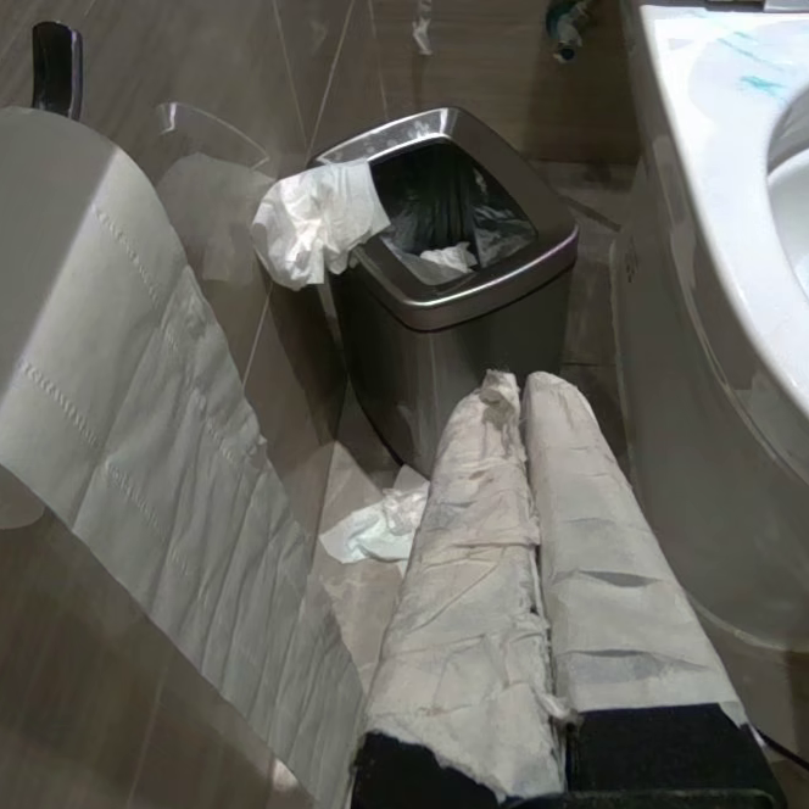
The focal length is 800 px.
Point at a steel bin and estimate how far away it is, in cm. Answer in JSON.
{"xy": [453, 293], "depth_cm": 62.8}
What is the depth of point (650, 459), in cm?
84.6
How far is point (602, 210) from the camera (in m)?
1.137
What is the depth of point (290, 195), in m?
0.666
